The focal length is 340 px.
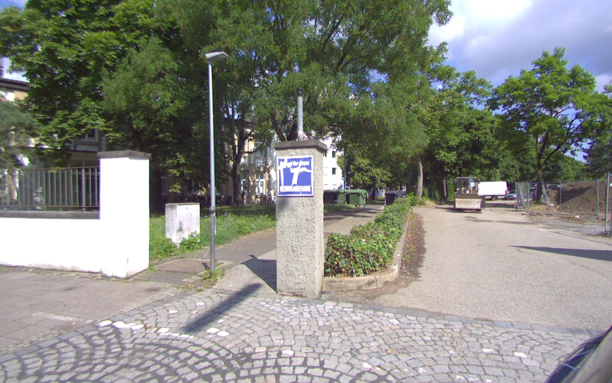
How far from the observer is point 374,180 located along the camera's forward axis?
4505 centimetres

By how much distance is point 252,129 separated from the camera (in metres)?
33.0

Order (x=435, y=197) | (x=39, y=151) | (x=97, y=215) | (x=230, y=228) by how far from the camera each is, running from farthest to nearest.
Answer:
(x=435, y=197) > (x=39, y=151) > (x=230, y=228) > (x=97, y=215)

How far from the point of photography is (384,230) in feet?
21.0

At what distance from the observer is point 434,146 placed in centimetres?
3262

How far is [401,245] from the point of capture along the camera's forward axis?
24.1ft

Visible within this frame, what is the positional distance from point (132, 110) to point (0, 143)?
580cm

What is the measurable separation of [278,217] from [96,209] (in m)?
3.30

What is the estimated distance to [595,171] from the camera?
7262cm

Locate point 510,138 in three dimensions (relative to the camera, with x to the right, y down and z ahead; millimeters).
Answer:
(18677, -4635, 31977)

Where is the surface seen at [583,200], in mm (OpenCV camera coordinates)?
(18463, 610, 23422)

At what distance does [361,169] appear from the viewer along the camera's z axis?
4606cm

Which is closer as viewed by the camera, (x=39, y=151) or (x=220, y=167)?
(x=220, y=167)

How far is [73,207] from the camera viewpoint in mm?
5943

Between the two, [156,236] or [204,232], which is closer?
[156,236]

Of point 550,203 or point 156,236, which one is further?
point 550,203

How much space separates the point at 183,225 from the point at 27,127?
13939mm

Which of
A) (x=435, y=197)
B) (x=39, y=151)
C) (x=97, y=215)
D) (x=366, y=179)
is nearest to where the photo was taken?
(x=97, y=215)

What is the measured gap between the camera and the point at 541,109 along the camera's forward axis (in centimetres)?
2586

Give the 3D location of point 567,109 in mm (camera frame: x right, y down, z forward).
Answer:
(19127, -5796, 25783)

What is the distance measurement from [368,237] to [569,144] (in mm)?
31786

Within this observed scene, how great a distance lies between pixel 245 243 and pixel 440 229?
703 centimetres

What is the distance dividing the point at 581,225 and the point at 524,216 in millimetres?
4146
